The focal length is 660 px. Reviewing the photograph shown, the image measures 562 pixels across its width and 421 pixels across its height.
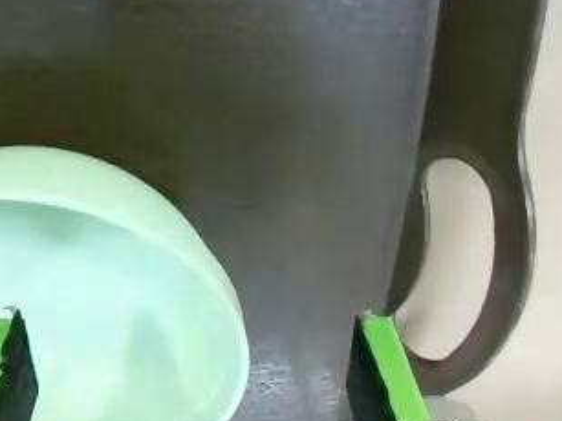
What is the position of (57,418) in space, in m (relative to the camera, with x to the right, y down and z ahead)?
(-0.068, 0.066, 0.195)

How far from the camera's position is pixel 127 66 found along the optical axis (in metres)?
0.17

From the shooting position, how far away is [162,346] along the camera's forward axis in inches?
7.56

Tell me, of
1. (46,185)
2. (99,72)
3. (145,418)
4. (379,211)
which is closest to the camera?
(46,185)

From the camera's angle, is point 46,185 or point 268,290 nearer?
point 46,185

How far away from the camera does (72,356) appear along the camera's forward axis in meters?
0.20

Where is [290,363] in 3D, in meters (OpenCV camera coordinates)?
(0.004, 0.059, 0.255)

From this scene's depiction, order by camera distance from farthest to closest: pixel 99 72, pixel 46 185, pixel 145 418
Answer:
pixel 145 418, pixel 99 72, pixel 46 185

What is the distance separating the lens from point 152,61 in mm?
172

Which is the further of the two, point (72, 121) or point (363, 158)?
point (363, 158)

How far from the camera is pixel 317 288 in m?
0.23

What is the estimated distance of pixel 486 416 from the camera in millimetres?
311

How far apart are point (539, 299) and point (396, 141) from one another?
0.11m

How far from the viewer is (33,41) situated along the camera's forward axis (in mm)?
163

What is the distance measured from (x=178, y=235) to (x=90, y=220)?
5.5cm

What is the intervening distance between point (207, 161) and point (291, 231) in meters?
0.04

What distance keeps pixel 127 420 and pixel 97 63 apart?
4.18 inches

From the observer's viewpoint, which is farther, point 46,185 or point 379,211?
point 379,211

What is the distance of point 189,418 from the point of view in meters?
0.18

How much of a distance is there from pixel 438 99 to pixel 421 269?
0.06 metres

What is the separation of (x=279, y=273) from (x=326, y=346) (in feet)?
0.15

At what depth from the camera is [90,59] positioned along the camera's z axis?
16.8cm

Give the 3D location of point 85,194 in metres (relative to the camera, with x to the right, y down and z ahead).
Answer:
(-0.040, -0.003, 0.132)
